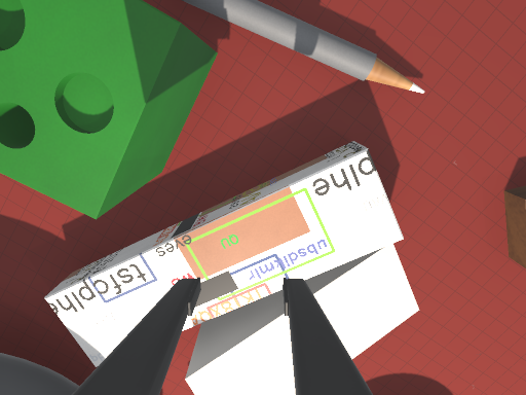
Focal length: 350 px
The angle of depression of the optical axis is 74 degrees.
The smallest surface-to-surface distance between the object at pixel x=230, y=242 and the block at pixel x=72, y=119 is 3 centimeters.
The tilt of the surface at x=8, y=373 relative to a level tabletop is 77 degrees.
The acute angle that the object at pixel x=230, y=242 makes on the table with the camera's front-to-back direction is 61 degrees.
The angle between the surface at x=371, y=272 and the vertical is 69 degrees.
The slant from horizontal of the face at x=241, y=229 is 0 degrees.
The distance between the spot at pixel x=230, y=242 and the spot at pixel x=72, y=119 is 9 centimeters.
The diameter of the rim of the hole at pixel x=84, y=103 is 2 centimeters.
